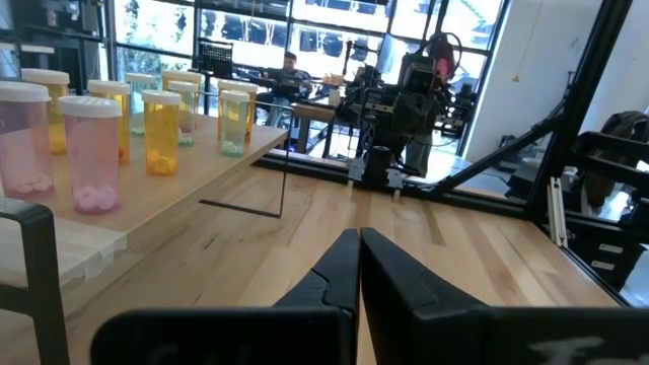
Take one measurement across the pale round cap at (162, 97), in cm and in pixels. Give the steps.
True size ≈ 2.5 cm
Edge pixels: (142, 97), (179, 97)
Size in pixels = 179 - 142 = 37 px
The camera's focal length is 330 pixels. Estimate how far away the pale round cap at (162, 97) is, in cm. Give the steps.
Depth = focal length × true size / size in pixels = 330 × 2.5 / 37 = 22.3 cm
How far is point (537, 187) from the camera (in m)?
0.714
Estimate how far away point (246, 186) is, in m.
0.653
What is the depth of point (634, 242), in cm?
71.2
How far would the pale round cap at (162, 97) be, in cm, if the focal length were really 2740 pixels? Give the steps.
Depth = focal length × true size / size in pixels = 2740 × 2.5 / 37 = 185.1 cm
